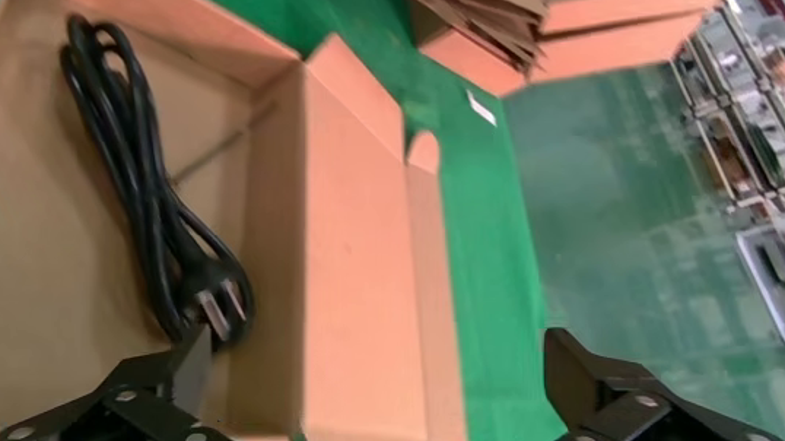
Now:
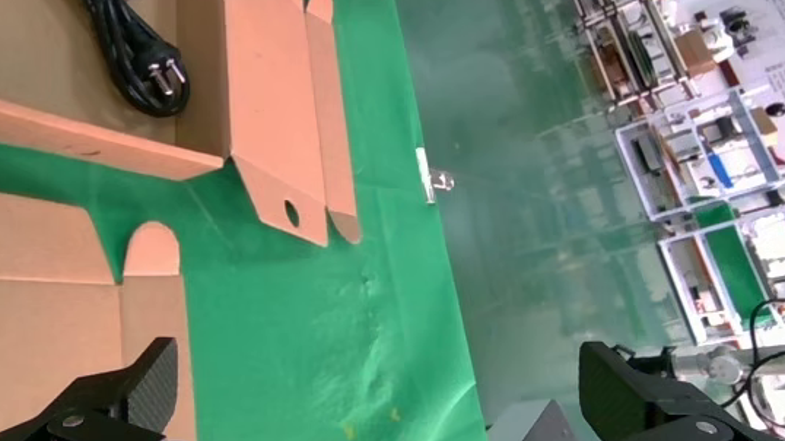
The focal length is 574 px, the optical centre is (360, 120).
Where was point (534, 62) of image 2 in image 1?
[637, 152]
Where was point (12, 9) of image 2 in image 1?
[23, 218]
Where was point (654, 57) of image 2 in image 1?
[779, 152]
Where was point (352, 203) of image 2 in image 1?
[462, 430]
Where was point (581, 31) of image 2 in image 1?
[690, 121]
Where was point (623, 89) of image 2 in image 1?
[743, 187]
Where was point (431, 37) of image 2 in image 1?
[527, 132]
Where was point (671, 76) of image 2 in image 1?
out of view
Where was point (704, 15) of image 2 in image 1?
out of view
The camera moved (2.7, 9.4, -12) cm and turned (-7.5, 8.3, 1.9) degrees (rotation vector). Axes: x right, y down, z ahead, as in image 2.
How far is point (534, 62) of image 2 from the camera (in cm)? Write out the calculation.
Same point in image 1: (637, 152)
Lens distortion: small
Corrected for the turn = (637, 152) rotated by (7.5, -8.3, -1.9) degrees = (541, 70)
Parallax in y = 70 - 62 = 8 px, too small to triangulate
Depth by eye ≈ 384.8 cm
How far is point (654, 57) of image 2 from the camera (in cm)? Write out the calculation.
Same point in image 1: (779, 152)
Lens distortion: small
Corrected for the turn = (779, 152) rotated by (7.5, -8.3, -1.9) degrees = (663, 66)
Parallax in x = 663 - 654 = 9 px, too small to triangulate
Depth by eye ≈ 453.5 cm
